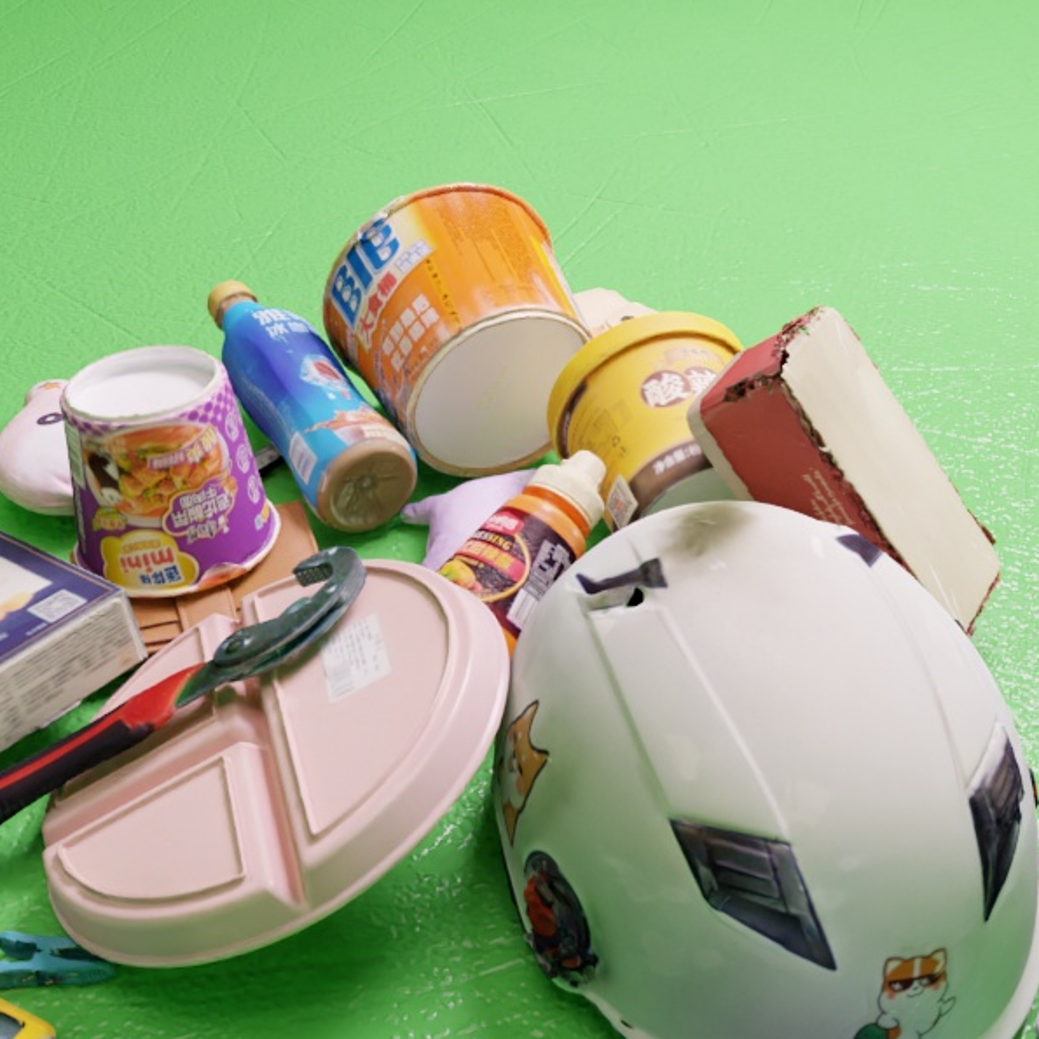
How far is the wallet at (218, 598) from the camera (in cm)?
85.1
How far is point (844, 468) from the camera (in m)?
0.741
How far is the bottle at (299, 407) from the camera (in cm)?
94.9
